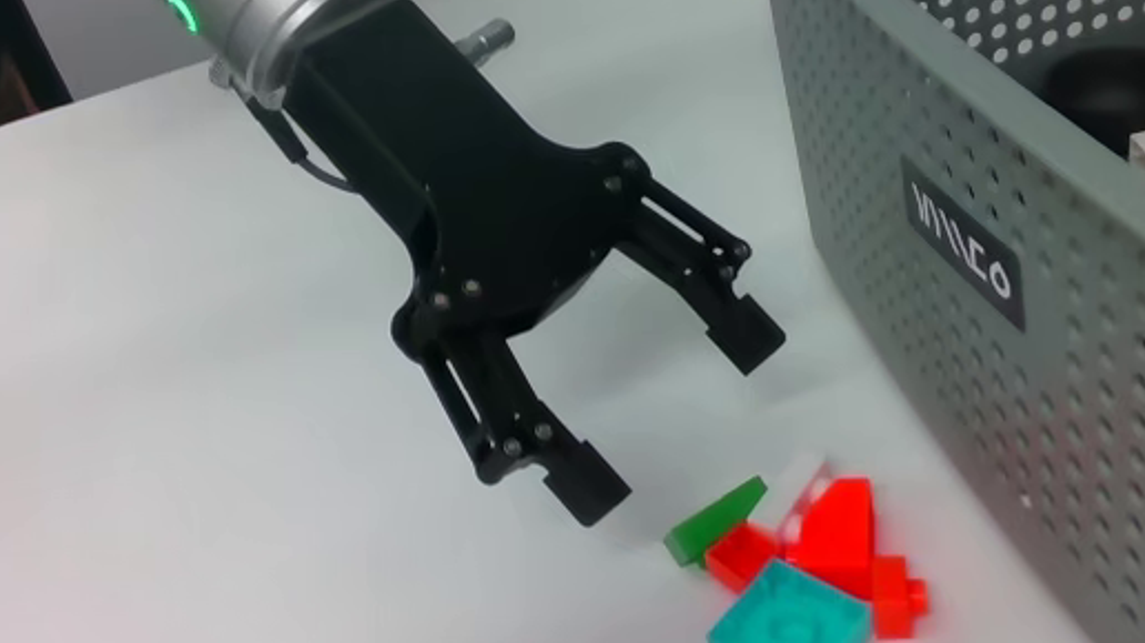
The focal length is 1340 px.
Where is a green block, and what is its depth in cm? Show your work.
Position in the image: (693, 535)
Endpoints: (674, 558), (756, 477)
Apparent span = sqrt((756 - 674)^2 + (558 - 477)^2) = 115 px
Actual span ≈ 3.5 cm
Depth = focal length * actual span / apparent span = 1340 * 3.5 / 115 = 40.8 cm
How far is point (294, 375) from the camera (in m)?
0.503
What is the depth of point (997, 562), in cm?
37.0
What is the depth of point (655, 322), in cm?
48.2
